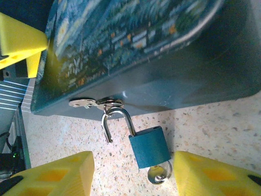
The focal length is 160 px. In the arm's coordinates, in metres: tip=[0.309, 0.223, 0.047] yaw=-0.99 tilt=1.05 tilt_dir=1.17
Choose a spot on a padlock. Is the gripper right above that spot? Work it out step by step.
Padlock: pixel (149, 147)
Going straight down, the gripper lands at: (154, 158)
Offset right in the picture ~ -0.001 m
Offset up in the picture ~ 0.007 m
Picture right, in the arm's axes = (cos(yaw), sin(yaw)) = (cos(-0.99), sin(-0.99)) = (0.549, -0.836)
Picture up, in the arm's axes = (-sin(yaw), cos(yaw)) = (0.836, 0.549)
Move = offset right * picture right + offset up * picture up = -0.001 * (0.549, -0.836) + 0.007 * (0.836, 0.549) = (0.005, 0.005) m
Target = tip + move = (0.309, 0.223) + (0.005, 0.005) = (0.314, 0.228) m
Length of the move = sqrt(0.005**2 + 0.005**2) = 0.007 m
Lined up (within 0.02 m)? 0.007 < 0.02, so yes
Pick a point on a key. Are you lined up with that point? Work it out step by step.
Key: pixel (159, 174)
Going straight down, the gripper lands at: (154, 158)
Offset right in the picture ~ -0.008 m (as if seen from straight overhead; perspective puts the point's pixel right of the landing spot)
Offset up in the picture ~ -0.012 m
Picture right, in the arm's axes = (cos(yaw), sin(yaw)) = (cos(-0.99), sin(-0.99)) = (0.549, -0.836)
Picture up, in the arm's axes = (-sin(yaw), cos(yaw)) = (0.836, 0.549)
Move = offset right * picture right + offset up * picture up = -0.008 * (0.549, -0.836) + (-0.012) * (0.836, 0.549) = (-0.014, 0.000) m
Target = tip + move = (0.309, 0.223) + (-0.014, 0.000) = (0.295, 0.223) m
Length of the move = sqrt((-0.014)**2 + 0.000**2) = 0.014 m
Lined up (within 0.02 m)? 0.014 < 0.02, so yes
